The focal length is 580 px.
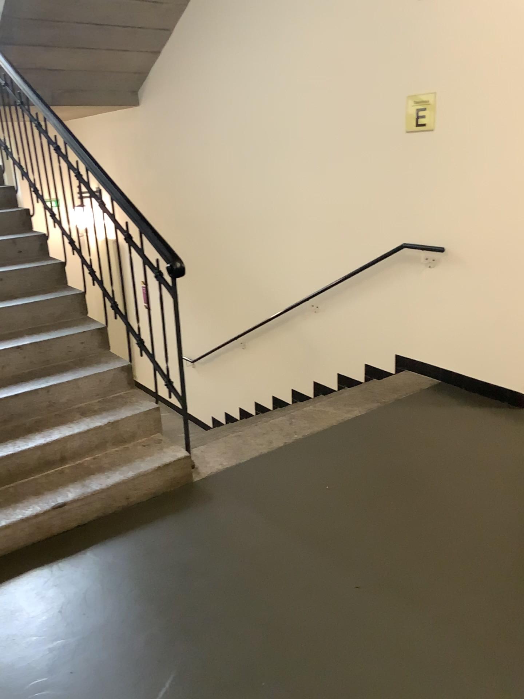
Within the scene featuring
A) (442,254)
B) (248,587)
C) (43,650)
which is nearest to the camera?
(43,650)

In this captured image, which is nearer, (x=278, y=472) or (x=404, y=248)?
(x=278, y=472)

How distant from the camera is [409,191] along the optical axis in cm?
378

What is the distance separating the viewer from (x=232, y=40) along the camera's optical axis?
16.1 ft

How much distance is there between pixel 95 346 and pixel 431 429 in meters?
1.94

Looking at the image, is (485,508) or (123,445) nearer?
(485,508)

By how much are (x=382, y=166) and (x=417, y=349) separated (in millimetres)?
1271

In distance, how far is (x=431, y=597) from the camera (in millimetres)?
2014

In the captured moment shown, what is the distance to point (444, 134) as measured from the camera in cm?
346

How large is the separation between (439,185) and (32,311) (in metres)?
2.57

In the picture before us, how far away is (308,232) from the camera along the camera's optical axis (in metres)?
4.66

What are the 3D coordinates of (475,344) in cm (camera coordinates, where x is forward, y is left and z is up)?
(361, -133, -1)

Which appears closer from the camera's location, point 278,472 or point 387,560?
point 387,560

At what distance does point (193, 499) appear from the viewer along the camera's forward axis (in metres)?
2.67

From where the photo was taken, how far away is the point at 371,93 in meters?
3.85

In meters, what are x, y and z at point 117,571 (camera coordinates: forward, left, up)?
(2.21, 0.55, -0.87)

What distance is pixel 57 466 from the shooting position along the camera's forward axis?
105 inches

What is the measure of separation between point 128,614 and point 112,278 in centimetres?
191

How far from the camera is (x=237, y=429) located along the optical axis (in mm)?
3287

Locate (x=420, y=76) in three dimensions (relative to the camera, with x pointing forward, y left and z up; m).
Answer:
(3.51, -0.97, 1.61)

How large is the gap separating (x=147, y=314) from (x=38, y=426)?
786 millimetres

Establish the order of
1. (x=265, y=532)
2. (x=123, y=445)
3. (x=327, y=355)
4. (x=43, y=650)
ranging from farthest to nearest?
(x=327, y=355)
(x=123, y=445)
(x=265, y=532)
(x=43, y=650)

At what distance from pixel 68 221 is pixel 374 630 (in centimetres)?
304
